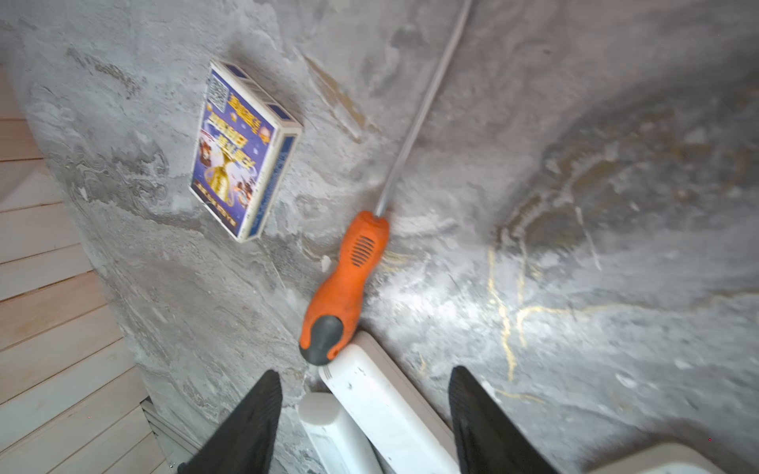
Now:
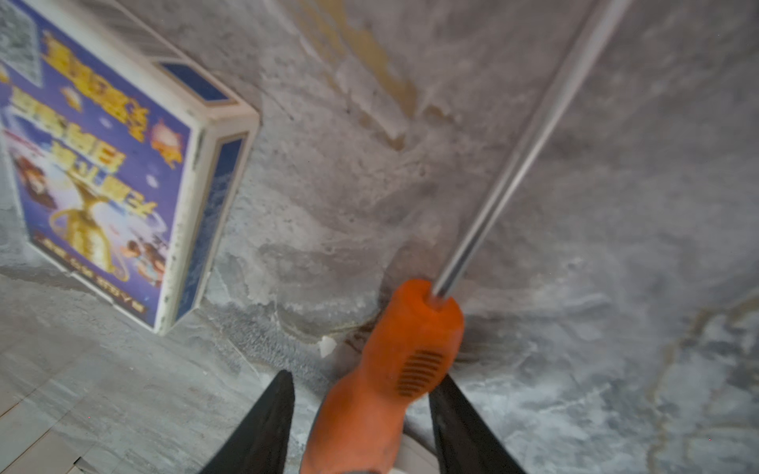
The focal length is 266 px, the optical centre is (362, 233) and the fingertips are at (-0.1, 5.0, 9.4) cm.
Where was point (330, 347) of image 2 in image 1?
[327, 263]
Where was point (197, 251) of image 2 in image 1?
[267, 192]
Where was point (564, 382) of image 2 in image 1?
[448, 281]
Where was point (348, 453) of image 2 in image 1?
[326, 302]
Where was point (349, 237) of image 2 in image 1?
[338, 189]
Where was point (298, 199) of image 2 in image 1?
[316, 168]
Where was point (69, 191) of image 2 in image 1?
[219, 157]
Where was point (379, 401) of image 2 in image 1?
[339, 270]
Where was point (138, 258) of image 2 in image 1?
[240, 192]
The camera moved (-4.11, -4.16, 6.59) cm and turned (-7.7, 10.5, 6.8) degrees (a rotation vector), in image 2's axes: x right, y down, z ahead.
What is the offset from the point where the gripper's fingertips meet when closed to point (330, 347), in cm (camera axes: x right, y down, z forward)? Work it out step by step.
In image 1: (327, 263)
Lens distortion: small
With the camera's turn undone = (327, 263) rotated by (7.7, -10.5, -6.8) degrees = (278, 235)
Shift in y = 235 - 347 = -112 px
Pixels from centre = 235 - 233 = 2 px
Depth = (focal length × move down - pixels from centre × move ahead) / shift = (266 × (-4.16) - 2 × 6.59) / (-112) = (-1106.56 - 13.18) / (-112) = -1119.74 / (-112) = 10.0 cm
Right of the camera ≈ -1.2 cm
Down from the camera ≈ 4.0 cm
Offset = (right, down, depth) - fingertips = (-1.2, 4.0, 10.0) - (-0.1, 5.0, 9.4) = (-1.1, -1.0, 0.6) cm
Between the fingers? maybe
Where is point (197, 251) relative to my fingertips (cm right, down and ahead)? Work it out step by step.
In image 1: (267, 192)
Lens distortion: small
With the camera's turn undone = (267, 192) rotated by (7.7, -10.5, -6.8) degrees = (196, 165)
Shift in y = 165 - 251 = -86 px
Pixels from centre = 165 - 233 = -68 px
Depth = (focal length × move down - pixels from centre × move ahead) / shift = (266 × (-4.16) - (-68) × 6.59) / (-86) = (-1106.56 - (-448.12)) / (-86) = -658.44 / (-86) = 7.7 cm
Right of the camera = (x - centre x) × depth / focal length = (197 - 362) × 7.7 / 266 = -4.8 cm
Down from the camera = (y - centre y) × depth / focal length = (251 - 233) × 7.7 / 266 = 0.5 cm
Offset = (right, down, depth) - fingertips = (-4.8, 0.5, 7.7) - (-0.1, 5.0, 9.4) = (-4.7, -4.5, -1.7) cm
Between the fingers? no
